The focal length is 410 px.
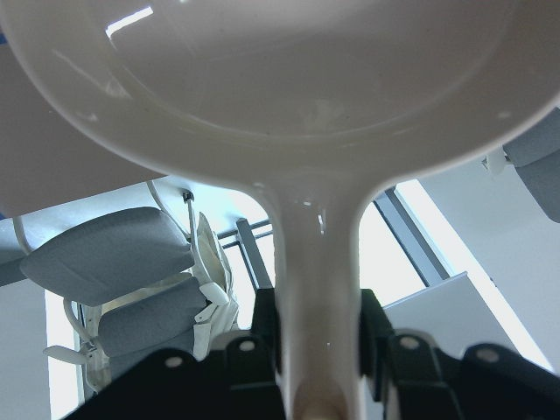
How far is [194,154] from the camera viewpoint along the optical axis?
0.521ft

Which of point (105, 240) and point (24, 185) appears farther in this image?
point (105, 240)

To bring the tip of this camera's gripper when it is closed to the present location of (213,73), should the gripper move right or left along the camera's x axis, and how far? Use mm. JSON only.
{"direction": "left", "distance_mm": 45}

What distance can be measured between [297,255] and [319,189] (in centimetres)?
2.6

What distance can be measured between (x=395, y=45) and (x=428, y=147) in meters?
0.058

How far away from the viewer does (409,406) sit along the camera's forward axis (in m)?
0.077

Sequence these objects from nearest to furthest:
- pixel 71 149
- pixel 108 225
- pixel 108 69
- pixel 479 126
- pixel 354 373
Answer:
pixel 354 373 → pixel 479 126 → pixel 108 69 → pixel 71 149 → pixel 108 225

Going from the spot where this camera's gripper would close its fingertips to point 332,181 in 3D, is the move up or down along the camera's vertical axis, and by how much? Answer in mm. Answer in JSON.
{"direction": "up", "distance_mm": 49}

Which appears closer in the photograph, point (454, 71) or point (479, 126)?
point (479, 126)

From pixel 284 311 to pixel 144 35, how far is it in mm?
135

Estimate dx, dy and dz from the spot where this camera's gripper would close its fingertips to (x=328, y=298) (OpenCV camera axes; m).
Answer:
(0.002, -0.010, -0.027)

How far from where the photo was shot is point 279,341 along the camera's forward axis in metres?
0.133

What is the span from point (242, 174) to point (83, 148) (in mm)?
438

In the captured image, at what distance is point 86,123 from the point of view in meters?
0.140

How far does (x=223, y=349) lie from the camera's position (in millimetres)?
108

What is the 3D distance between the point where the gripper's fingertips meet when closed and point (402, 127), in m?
0.088

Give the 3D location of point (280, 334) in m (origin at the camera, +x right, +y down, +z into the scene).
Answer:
(-0.002, 0.041, 0.133)

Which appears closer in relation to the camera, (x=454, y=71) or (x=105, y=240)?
(x=454, y=71)

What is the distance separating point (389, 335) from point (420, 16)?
0.141 meters

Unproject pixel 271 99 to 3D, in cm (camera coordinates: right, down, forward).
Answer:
(-0.7, -5.1, 18.9)

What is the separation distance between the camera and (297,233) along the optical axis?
0.141m

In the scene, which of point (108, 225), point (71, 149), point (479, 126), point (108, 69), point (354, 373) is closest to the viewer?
point (354, 373)

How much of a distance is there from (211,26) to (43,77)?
0.074 meters

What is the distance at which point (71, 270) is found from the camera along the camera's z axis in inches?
52.63

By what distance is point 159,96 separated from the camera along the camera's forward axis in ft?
0.607

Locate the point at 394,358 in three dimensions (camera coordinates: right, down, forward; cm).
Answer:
(2.7, 3.8, 10.3)

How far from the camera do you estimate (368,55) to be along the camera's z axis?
187 mm
